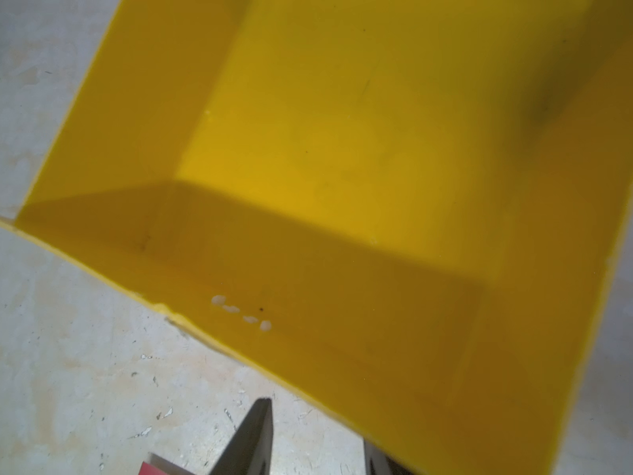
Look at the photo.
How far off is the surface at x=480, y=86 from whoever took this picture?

0.167 meters

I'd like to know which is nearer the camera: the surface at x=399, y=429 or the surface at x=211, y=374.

The surface at x=399, y=429

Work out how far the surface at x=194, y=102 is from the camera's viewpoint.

0.190 meters

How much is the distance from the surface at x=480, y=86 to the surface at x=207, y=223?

0.198 meters

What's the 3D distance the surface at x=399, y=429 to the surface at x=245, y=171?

0.165 meters

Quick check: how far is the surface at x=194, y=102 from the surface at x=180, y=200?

0.065 meters

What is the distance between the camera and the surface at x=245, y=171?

0.190 meters

